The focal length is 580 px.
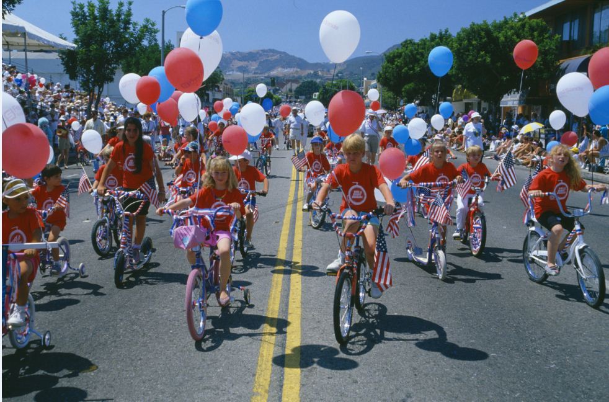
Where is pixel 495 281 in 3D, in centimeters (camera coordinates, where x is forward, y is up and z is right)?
(756, -105, 248)

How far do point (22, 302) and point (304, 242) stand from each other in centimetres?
544

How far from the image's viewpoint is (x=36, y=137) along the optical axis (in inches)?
198

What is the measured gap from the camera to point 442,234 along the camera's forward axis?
7.93 m

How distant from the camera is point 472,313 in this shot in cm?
625

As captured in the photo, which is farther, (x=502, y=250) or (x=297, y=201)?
(x=297, y=201)

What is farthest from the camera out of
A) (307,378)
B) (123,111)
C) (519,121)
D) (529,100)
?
(529,100)

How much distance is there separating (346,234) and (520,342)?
190 centimetres

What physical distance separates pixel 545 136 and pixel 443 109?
984cm

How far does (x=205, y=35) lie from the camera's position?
25.9ft

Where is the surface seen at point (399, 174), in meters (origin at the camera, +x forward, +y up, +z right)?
(7.78, 0.35, 1.26)

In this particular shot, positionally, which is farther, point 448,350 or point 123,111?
point 123,111

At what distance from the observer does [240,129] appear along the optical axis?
925 centimetres

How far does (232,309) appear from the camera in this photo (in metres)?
6.34

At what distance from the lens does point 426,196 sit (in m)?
8.33

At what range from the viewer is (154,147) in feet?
87.0

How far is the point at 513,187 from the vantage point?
17.9 m

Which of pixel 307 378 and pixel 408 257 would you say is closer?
pixel 307 378

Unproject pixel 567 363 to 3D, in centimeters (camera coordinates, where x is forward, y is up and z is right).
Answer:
(495, -138, 223)

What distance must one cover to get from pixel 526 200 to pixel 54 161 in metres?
20.4

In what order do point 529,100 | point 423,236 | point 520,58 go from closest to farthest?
point 423,236 → point 520,58 → point 529,100

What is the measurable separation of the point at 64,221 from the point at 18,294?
9.73 feet

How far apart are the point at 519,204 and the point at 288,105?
1504cm
